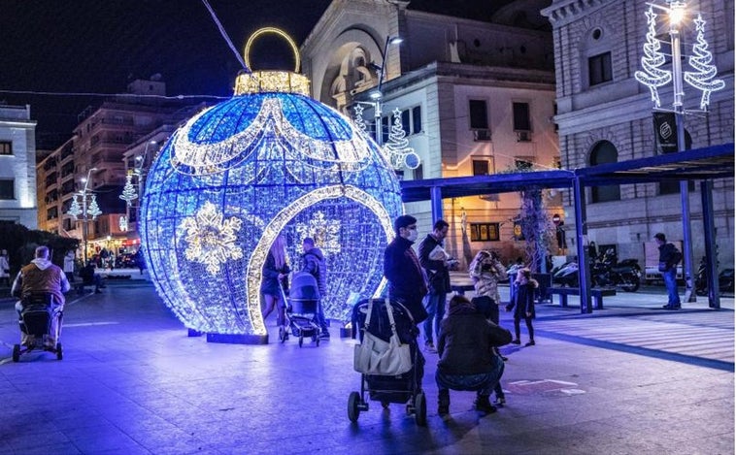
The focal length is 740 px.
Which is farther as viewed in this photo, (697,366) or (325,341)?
(325,341)

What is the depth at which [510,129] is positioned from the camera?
39.6m

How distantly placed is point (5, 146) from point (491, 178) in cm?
4900

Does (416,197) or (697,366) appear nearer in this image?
(697,366)

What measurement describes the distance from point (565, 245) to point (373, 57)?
1637cm

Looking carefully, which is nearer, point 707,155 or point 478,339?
point 478,339

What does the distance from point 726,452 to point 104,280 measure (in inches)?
1304

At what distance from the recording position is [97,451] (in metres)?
6.10

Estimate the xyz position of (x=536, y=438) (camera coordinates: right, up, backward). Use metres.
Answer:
(1.42, -1.78, -6.21)

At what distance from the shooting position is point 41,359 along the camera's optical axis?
1133 cm

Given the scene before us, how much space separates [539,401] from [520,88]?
3423cm

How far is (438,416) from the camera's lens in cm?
710

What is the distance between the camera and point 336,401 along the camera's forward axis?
7.78 m

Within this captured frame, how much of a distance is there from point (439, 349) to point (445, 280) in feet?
11.9

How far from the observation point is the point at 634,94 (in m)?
29.2

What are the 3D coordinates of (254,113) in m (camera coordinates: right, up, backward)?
(-1.92, 1.94, -12.49)

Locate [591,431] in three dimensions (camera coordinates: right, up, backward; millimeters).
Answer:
(1938, -1766, -6379)

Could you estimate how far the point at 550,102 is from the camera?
40719 mm

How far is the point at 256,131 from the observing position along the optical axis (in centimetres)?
1220

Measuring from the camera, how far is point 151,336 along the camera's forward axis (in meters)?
14.1

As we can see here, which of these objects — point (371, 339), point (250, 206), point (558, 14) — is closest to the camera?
point (371, 339)

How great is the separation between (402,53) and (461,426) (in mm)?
35720

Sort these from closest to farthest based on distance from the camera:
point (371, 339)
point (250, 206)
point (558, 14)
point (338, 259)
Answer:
point (371, 339) < point (250, 206) < point (338, 259) < point (558, 14)
